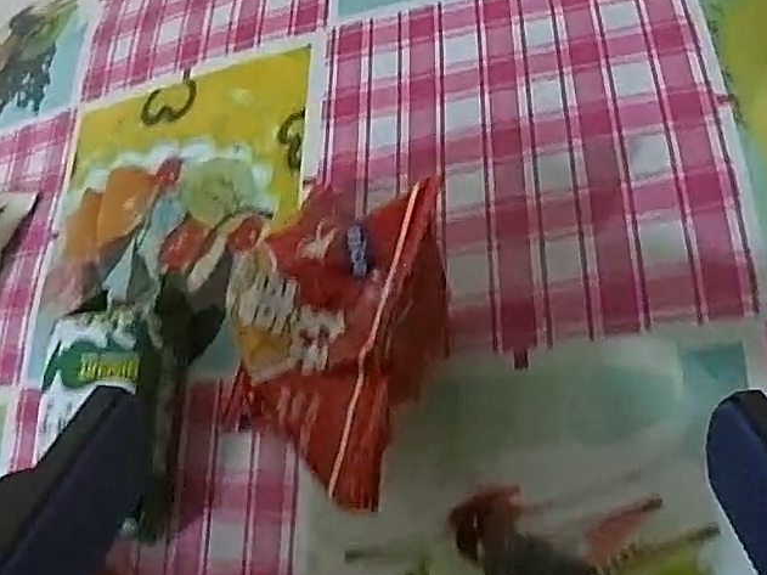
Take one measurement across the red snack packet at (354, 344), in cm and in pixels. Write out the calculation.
Physical size ≈ 4.8 cm
Opposite edges: (237, 344), (444, 344)
Size in pixels = 444 − 237 = 207 px
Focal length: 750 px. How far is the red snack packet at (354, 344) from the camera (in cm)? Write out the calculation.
Distance = focal length × physical size ÷ size in pixels = 750 × 4.8 ÷ 207 = 17.4 cm
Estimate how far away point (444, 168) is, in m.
0.22
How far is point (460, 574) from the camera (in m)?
0.16
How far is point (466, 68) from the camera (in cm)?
23.8
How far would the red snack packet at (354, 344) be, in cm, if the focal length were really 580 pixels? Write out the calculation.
Distance = focal length × physical size ÷ size in pixels = 580 × 4.8 ÷ 207 = 13.4 cm
